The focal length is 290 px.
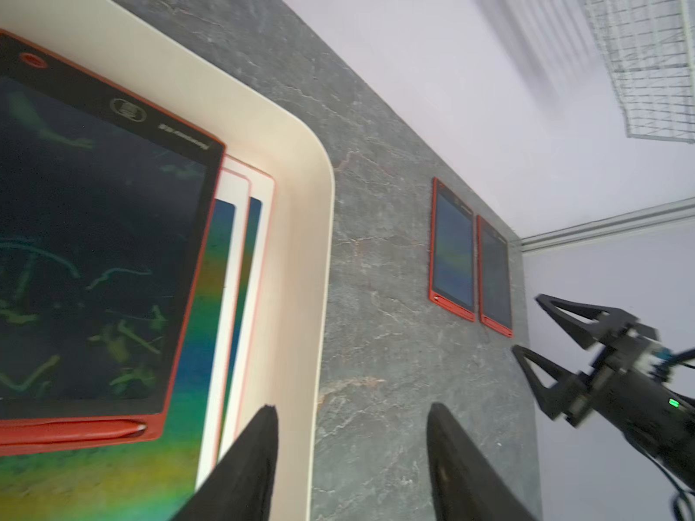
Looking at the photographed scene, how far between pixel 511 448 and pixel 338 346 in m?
0.456

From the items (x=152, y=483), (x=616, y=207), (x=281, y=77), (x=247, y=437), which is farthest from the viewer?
(x=616, y=207)

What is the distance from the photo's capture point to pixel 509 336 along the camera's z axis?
63.4 cm

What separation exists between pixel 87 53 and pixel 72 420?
222 mm

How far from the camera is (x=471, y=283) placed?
1.851ft

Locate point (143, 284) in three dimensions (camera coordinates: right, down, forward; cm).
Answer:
(-14.2, 1.5, 20.4)

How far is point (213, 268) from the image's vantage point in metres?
0.241

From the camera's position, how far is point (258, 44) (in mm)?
335

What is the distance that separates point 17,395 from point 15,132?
144 mm

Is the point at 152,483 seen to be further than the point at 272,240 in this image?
No

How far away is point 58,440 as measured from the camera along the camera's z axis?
166 millimetres

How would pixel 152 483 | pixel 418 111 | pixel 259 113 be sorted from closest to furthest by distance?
1. pixel 152 483
2. pixel 259 113
3. pixel 418 111

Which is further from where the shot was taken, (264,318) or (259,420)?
(264,318)

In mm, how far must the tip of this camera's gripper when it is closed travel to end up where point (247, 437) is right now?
32

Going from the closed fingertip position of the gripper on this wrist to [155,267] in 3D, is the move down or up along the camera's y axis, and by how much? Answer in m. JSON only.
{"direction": "up", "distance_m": 0.045}

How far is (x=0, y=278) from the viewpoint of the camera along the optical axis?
6.33 inches

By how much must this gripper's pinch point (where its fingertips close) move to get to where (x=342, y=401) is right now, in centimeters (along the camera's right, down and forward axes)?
(-0.5, 9.6, 22.8)

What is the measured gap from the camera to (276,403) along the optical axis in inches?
9.77

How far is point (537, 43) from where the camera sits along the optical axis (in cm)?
41.5

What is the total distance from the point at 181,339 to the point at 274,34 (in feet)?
1.130

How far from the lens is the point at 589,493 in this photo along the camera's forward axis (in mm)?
613

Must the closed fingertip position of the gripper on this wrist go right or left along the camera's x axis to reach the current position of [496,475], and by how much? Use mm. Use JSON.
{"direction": "right", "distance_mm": 34}

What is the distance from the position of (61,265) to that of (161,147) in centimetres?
10.2

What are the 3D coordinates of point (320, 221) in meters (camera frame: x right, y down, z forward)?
(-0.024, -0.033, 0.264)

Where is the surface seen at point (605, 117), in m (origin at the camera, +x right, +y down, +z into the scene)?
(0.430, -0.224, 0.487)

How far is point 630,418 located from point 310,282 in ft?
1.019

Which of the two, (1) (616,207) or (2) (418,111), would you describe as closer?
(2) (418,111)
